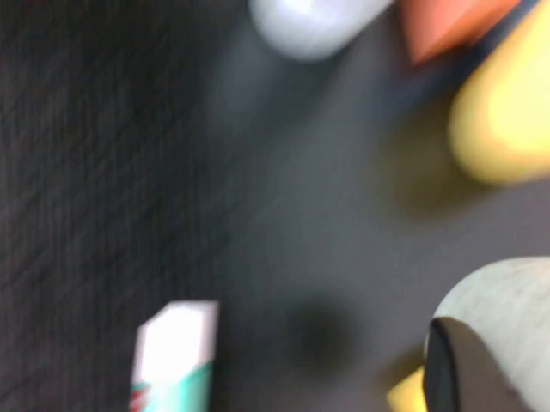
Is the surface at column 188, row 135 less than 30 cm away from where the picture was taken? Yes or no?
Yes

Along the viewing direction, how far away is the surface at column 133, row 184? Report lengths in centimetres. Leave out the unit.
22.2

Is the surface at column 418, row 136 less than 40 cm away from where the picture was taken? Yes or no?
Yes

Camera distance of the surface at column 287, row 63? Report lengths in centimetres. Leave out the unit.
24.5

